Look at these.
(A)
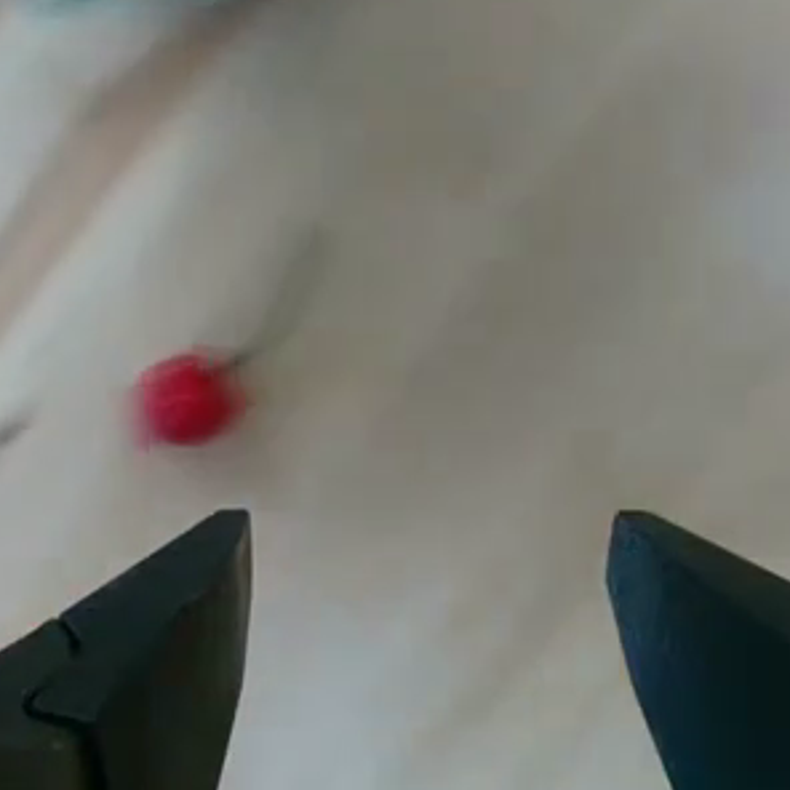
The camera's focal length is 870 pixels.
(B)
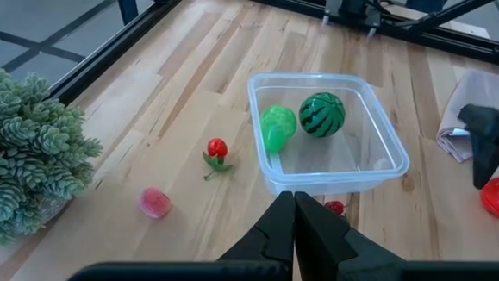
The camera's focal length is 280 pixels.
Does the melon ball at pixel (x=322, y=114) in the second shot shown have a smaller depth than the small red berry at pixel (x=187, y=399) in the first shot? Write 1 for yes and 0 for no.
0
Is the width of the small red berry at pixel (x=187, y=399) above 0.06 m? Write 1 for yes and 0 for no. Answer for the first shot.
0
